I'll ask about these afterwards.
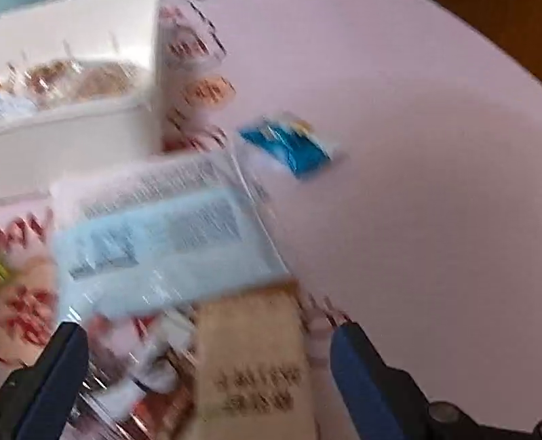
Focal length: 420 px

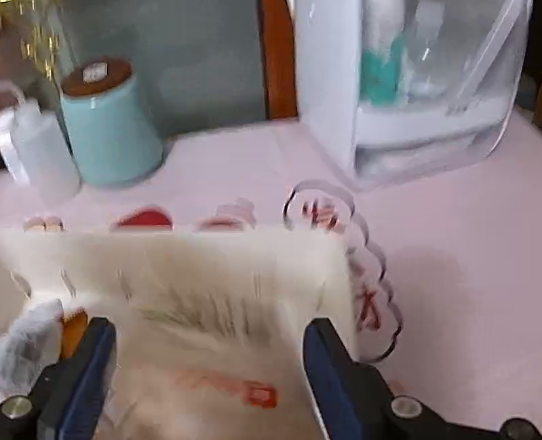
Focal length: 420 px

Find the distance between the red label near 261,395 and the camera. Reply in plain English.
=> Looks like 26.3 cm.
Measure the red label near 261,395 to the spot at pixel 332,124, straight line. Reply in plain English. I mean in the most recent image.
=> Close to 27.8 cm.
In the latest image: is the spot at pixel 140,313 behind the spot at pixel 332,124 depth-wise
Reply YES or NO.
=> NO
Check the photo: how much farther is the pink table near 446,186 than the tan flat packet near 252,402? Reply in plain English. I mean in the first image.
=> Roughly 12.9 cm.
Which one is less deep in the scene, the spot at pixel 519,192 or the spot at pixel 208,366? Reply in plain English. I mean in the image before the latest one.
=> The spot at pixel 208,366, by the look of it.
